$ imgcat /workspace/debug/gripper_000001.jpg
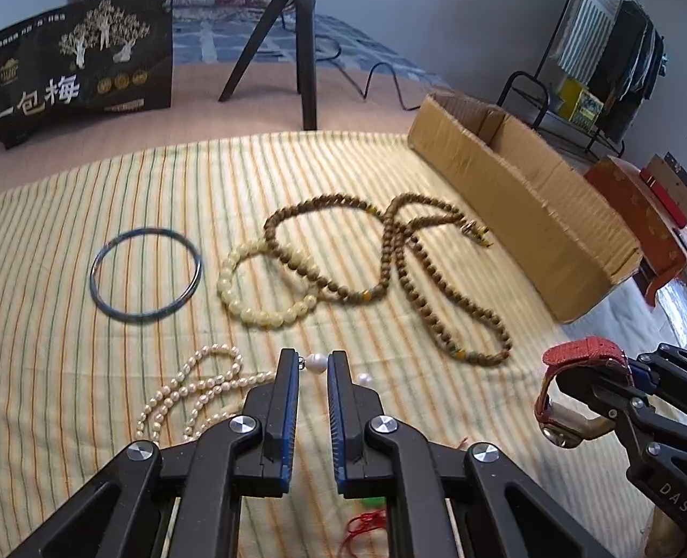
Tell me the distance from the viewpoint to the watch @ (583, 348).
0.130 m
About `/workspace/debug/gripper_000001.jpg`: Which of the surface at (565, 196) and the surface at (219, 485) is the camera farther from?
the surface at (565, 196)
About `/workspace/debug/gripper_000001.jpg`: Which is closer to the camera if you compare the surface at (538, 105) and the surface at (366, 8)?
the surface at (366, 8)
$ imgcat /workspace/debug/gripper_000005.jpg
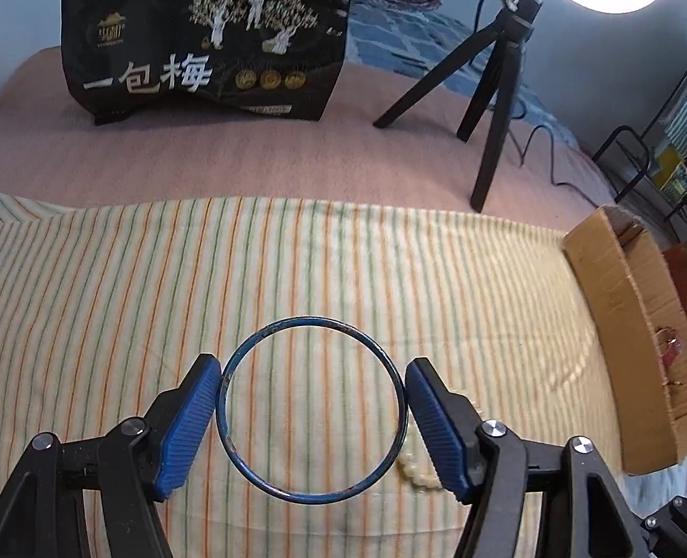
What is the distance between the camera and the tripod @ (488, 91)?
0.271 m
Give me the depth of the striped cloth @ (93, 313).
0.139 m
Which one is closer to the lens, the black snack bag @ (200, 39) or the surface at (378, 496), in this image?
the surface at (378, 496)
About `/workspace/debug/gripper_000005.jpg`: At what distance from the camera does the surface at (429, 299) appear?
0.207 m
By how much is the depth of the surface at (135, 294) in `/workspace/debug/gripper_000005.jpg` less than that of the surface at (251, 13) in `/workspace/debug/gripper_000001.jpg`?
0.622 m
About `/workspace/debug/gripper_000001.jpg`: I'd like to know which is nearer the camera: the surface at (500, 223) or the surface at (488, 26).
the surface at (500, 223)
